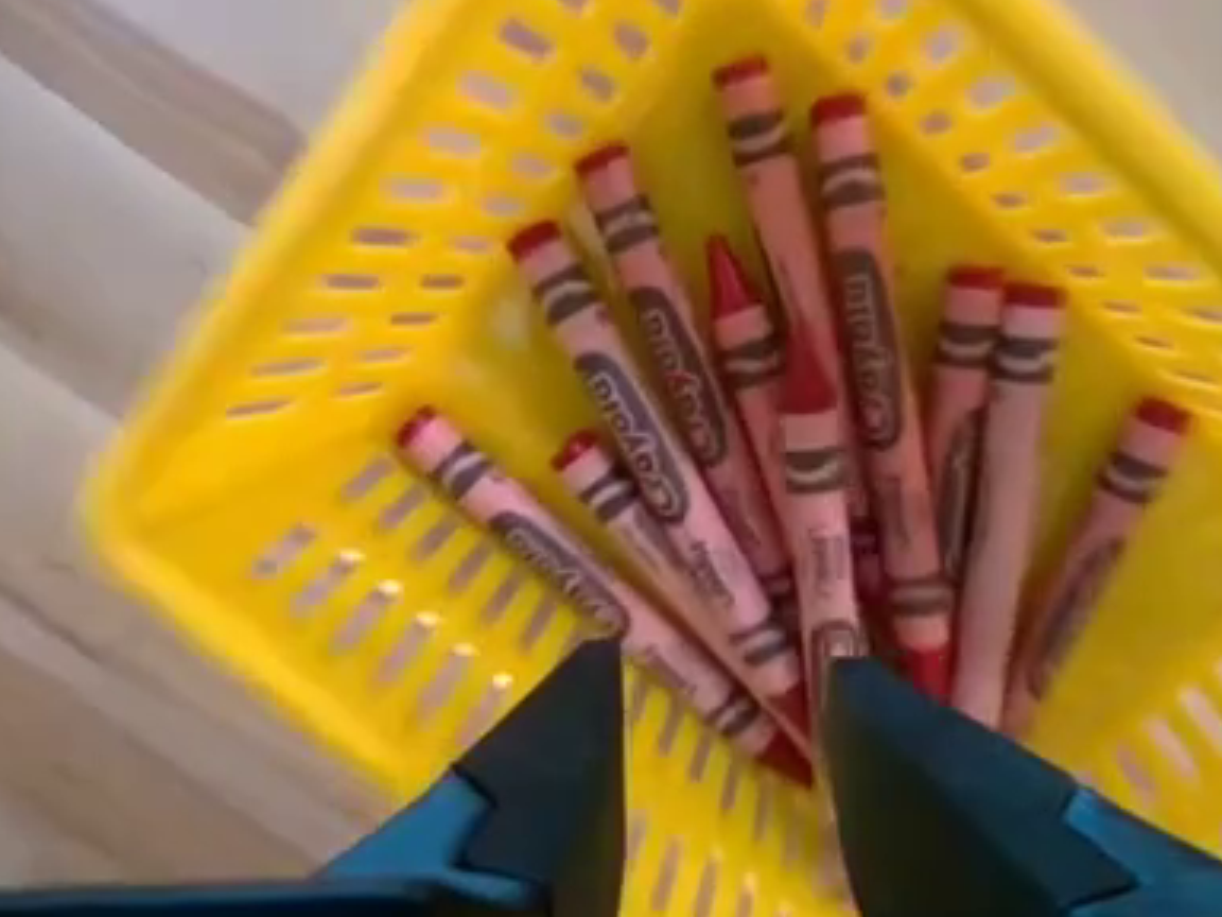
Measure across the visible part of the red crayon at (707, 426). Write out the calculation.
Physical size ≈ 7.3 cm
Edges: (597, 149), (778, 602)
Size in pixels = √((778 − 597)² + (602 − 149)²) = 488 px
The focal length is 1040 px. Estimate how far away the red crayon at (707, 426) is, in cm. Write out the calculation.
Distance = focal length × physical size / size in pixels = 1040 × 7.3 / 488 = 15.6 cm
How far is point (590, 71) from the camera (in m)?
0.132
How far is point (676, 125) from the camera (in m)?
0.150
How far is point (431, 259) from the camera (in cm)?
13.9
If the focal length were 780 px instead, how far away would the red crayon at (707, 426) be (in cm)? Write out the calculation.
Distance = focal length × physical size / size in pixels = 780 × 7.3 / 488 = 11.7 cm
